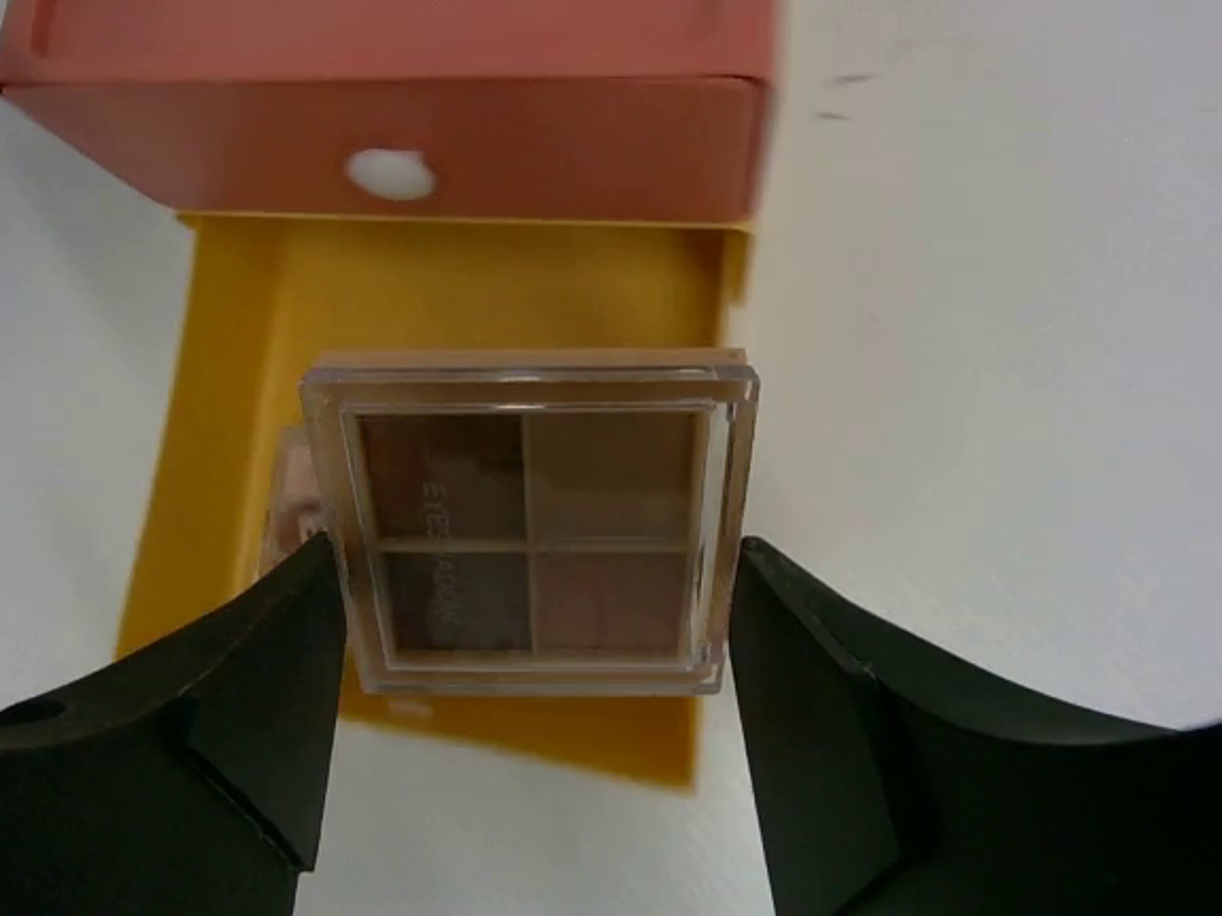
Q: Someone directly in front of the camera, looking back at it, wants to face the white knob at pixel (394,175). Should they turn left or right?
A: Right
Q: Pulled directly away from the camera, would the white knob at pixel (394,175) lead the way ahead of the eyeshadow palette at pixel (534,509)?
A: Yes
Q: To touch the eyeshadow palette at pixel (534,509), would the camera have to travel farther than the white knob at pixel (394,175) is from it?
A: No
Q: Using screen coordinates where y increases downward, is the dy needed to move a cursor from the eyeshadow palette at pixel (534,509) to the white knob at pixel (394,175) positive or negative?
A: Negative
Q: With y measured upward from the image's bottom edge, is the y of the eyeshadow palette at pixel (534,509) less than the y of the white knob at pixel (394,175)?
A: Yes
